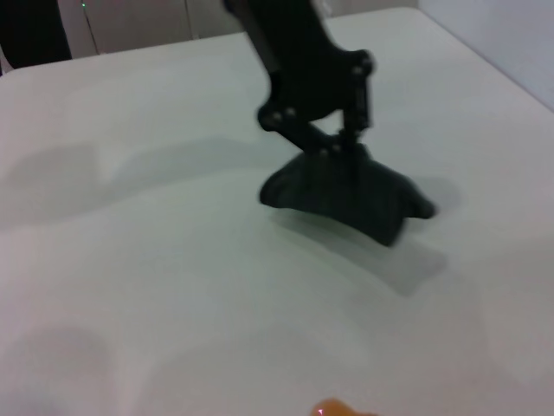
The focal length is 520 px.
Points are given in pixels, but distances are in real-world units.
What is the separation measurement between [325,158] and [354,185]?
3.0 centimetres

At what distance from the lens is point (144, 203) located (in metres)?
0.477

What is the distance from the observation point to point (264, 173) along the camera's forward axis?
50.3 centimetres

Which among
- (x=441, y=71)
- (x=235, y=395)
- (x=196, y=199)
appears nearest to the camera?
(x=235, y=395)

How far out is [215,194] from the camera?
482mm

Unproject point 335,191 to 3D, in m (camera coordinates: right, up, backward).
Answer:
(0.039, 0.014, -0.388)

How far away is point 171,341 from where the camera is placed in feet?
1.202

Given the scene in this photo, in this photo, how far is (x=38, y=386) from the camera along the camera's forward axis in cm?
34.4

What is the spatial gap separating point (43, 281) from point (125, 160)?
0.158 metres

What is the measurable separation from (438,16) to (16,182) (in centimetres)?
56.9

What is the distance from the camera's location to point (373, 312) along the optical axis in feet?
1.244

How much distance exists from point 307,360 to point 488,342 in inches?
4.85

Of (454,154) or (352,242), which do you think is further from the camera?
(454,154)

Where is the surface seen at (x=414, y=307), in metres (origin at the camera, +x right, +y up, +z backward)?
(0.095, -0.071, -0.381)

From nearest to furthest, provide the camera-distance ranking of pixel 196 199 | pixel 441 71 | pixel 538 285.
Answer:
1. pixel 538 285
2. pixel 196 199
3. pixel 441 71

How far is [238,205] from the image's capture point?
1.543 ft

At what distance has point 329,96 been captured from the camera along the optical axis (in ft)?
1.122

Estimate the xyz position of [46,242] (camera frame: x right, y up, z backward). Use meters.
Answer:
(-0.198, -0.027, -0.443)

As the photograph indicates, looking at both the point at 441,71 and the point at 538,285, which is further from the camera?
the point at 441,71

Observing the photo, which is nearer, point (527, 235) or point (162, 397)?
point (162, 397)

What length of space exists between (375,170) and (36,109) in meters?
0.419

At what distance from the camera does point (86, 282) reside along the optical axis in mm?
409

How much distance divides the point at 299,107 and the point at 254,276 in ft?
0.457
